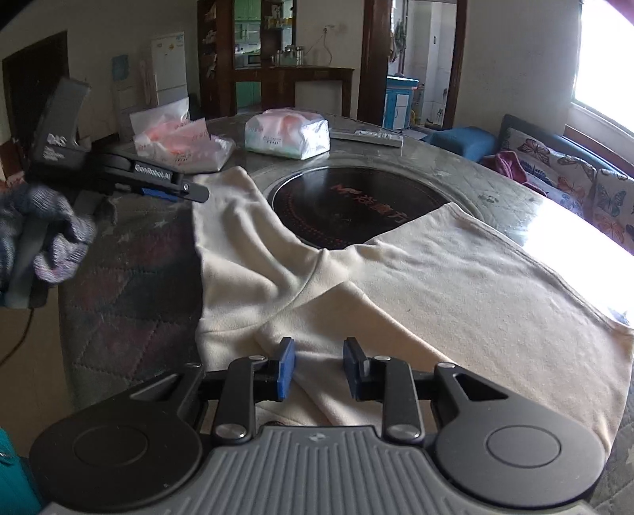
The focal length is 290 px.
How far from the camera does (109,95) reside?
2.937m

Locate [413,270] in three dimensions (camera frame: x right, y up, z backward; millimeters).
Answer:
(81, 5, -247)

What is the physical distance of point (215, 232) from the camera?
0.282m

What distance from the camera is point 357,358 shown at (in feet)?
0.345

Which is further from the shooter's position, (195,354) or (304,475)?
(195,354)

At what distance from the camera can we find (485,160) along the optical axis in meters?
1.295

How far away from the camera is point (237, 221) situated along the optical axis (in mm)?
288

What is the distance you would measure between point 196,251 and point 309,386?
18.2 centimetres

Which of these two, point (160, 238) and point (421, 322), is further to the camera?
point (160, 238)

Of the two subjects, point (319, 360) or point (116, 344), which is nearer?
point (319, 360)

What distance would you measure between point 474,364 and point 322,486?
16.8 cm

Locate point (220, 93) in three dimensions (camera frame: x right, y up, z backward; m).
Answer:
(-1.340, 2.498, -3.317)

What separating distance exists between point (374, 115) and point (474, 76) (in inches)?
41.08

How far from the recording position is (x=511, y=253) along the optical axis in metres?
0.271

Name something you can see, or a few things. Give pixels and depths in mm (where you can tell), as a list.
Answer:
- dark round cooker plate (345, 206): 345 mm
- grey knitted glove (71, 252)

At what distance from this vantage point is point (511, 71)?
4.049 feet

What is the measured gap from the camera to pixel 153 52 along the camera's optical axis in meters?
2.620

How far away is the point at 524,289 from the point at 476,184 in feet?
0.893
